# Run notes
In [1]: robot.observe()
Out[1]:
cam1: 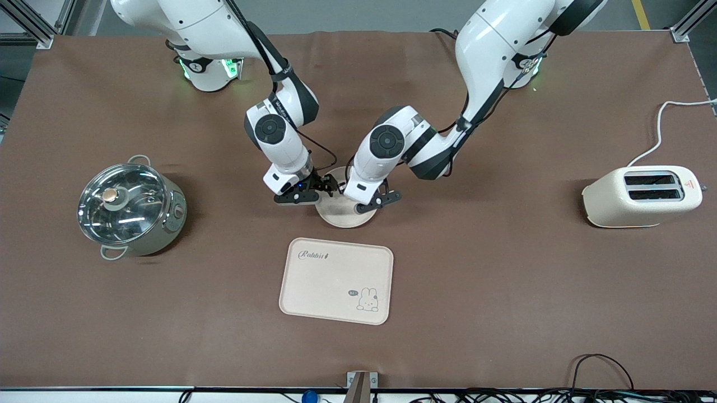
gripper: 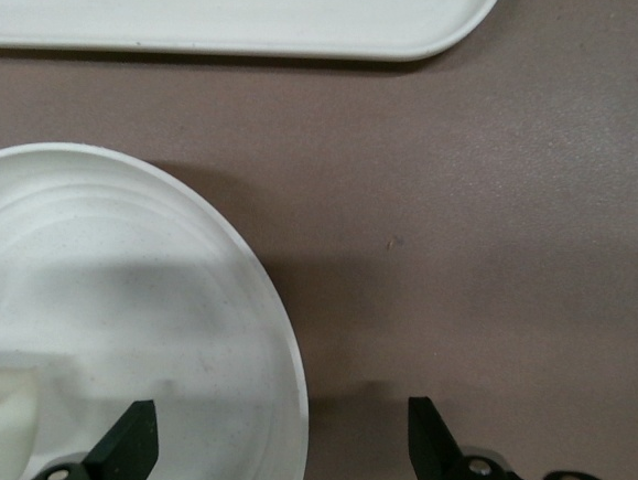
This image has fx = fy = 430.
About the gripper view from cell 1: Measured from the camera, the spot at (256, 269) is 6 inches away.
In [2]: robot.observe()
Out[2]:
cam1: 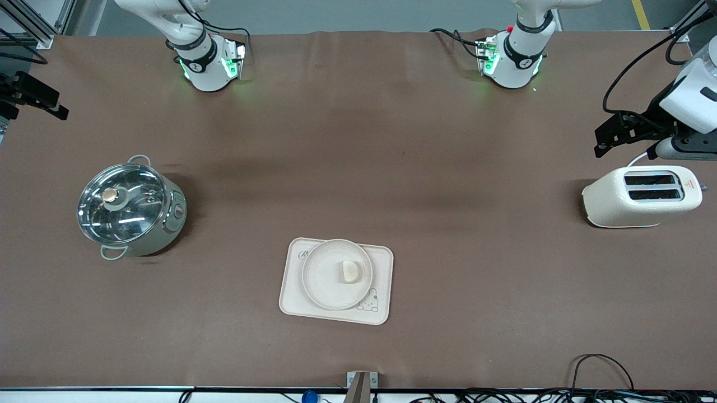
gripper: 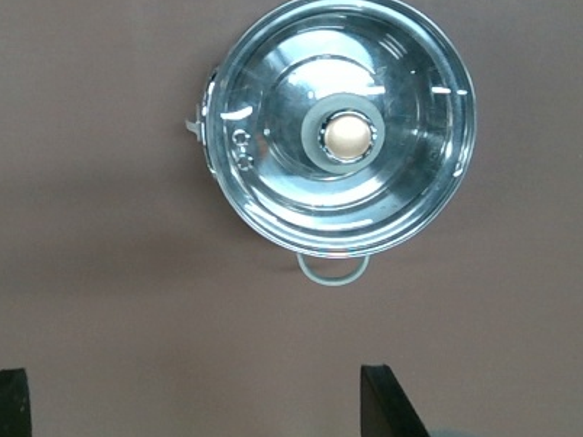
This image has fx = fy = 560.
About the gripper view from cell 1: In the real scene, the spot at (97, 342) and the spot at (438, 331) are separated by 6 inches, point to point.
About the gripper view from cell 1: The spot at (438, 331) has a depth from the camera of 6 inches.
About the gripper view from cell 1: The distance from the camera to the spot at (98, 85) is 7 inches.
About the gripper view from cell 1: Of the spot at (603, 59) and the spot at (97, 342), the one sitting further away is the spot at (97, 342).
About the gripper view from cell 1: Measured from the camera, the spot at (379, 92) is 6 inches away.
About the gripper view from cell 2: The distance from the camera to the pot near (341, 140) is 18 inches.
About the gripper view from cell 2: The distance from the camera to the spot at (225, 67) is 20 inches.
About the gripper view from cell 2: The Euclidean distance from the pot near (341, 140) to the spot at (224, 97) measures 5 inches.
